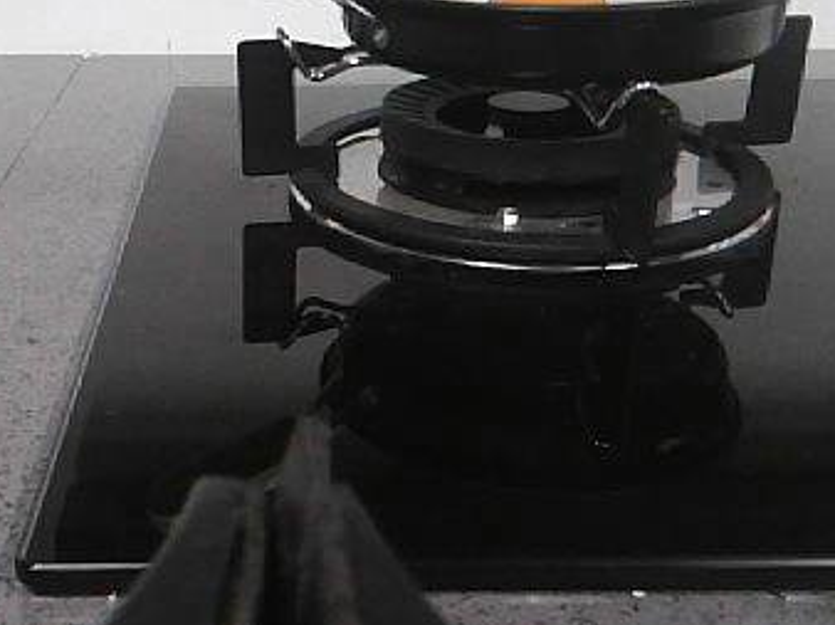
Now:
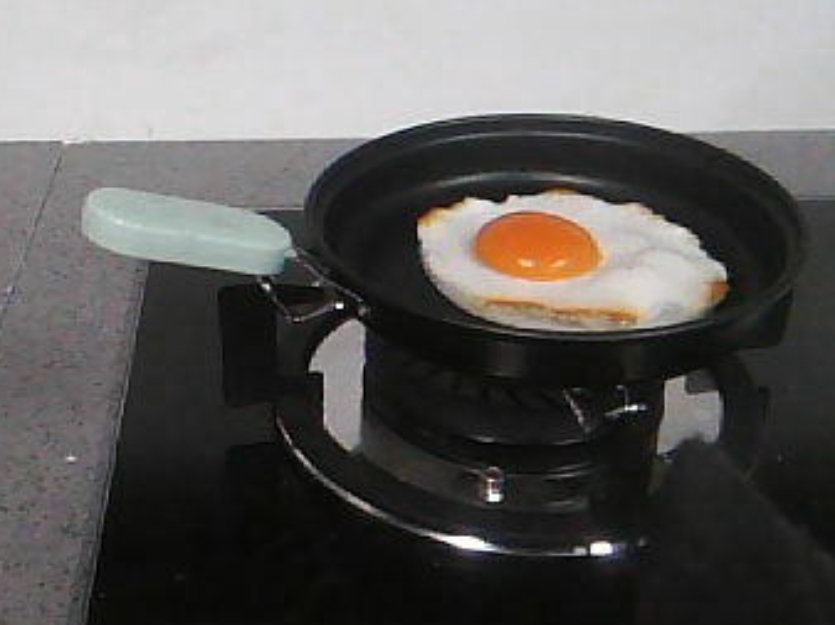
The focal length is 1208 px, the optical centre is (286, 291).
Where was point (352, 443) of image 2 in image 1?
[368, 200]
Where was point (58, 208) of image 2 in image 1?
[77, 94]
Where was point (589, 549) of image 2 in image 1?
[606, 266]
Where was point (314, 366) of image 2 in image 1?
[331, 159]
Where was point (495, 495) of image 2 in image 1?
[512, 225]
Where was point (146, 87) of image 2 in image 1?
[165, 0]
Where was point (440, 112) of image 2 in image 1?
hidden
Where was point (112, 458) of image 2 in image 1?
[131, 229]
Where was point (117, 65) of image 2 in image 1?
out of view
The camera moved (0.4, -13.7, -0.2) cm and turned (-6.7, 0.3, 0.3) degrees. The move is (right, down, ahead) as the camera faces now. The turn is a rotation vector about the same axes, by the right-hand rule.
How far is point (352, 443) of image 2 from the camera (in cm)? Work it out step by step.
Same point in image 1: (368, 200)
Lens distortion: small
With the camera's turn undone = (368, 200) rotated by (6.7, -0.3, -0.3) degrees = (362, 56)
Disparity in y = 56 - 443 = -387 px
Pixels from centre = 56 - 291 = -235 px
Depth = (focal length * move down - pixels from centre * move ahead) / disparity = (1208 * (-13.7) - (-235) * (-0.2)) / (-387) = (-16549.6 - 47) / (-387) = -16596.6 / (-387) = 42.9 cm
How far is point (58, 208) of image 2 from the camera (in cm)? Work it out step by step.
Same point in image 1: (77, 94)
Lens distortion: small
With the camera's turn undone = (77, 94) rotated by (6.7, -0.3, -0.3) degrees = (63, -54)
Disparity in y = -54 - 208 = -262 px
Pixels from centre = -54 - 291 = -345 px
Depth = (focal length * move down - pixels from centre * move ahead) / disparity = (1208 * (-13.7) - (-345) * (-0.2)) / (-262) = (-16549.6 - 69) / (-262) = -16618.6 / (-262) = 63.4 cm
